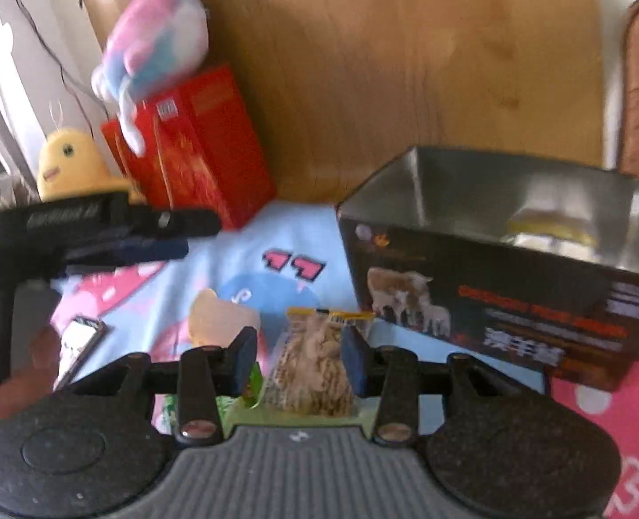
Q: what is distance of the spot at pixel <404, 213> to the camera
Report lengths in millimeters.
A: 219 mm
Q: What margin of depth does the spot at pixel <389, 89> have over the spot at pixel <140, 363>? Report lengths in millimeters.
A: 226 mm
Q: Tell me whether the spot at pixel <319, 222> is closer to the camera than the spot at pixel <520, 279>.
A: no
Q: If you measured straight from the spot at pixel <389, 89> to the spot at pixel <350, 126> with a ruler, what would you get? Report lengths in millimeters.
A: 68 mm
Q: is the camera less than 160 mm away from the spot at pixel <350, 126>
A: no
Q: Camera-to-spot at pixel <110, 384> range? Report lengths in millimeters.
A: 69 mm
